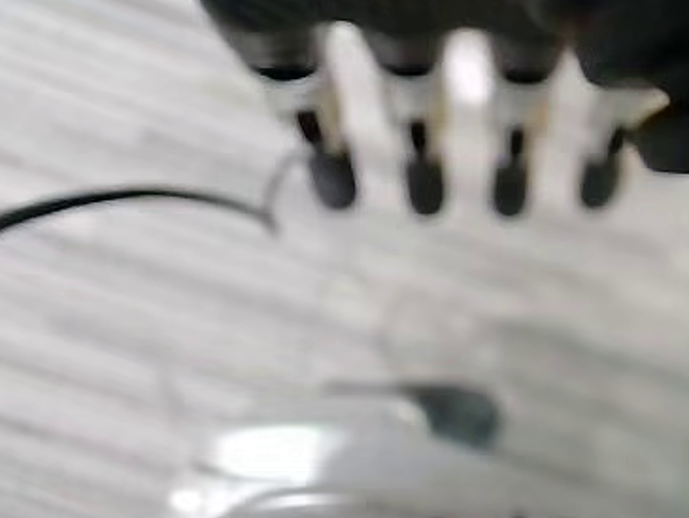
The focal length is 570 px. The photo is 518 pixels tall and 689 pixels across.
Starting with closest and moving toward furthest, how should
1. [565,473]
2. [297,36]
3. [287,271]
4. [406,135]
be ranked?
[297,36] → [406,135] → [565,473] → [287,271]

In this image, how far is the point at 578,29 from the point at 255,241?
53.8 centimetres

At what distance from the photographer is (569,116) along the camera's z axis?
1.970 feet

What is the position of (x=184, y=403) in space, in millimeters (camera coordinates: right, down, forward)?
(-144, 134, 548)

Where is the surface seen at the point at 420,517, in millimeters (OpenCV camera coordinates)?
(18, 62, 132)

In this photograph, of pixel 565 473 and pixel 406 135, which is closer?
pixel 406 135

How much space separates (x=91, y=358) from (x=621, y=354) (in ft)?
1.643

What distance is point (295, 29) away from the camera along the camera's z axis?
93mm

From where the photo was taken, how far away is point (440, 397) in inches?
20.75

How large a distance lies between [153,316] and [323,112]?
48.6 centimetres

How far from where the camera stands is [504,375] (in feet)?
1.729

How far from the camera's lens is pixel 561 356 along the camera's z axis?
52.7cm

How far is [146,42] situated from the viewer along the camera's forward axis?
660 millimetres

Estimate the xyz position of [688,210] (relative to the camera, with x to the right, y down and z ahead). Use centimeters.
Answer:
(35.7, -5.3, 55.5)

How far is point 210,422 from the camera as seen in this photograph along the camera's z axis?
21.29 inches

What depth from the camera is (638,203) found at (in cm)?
56.4

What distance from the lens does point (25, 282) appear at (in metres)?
0.590

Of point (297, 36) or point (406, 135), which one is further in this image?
point (406, 135)

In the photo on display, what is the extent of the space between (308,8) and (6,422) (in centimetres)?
57.8

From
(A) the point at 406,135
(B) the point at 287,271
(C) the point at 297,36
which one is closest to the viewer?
(C) the point at 297,36

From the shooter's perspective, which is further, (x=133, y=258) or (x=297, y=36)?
(x=133, y=258)

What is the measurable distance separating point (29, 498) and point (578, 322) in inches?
20.57

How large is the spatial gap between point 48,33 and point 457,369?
528 mm
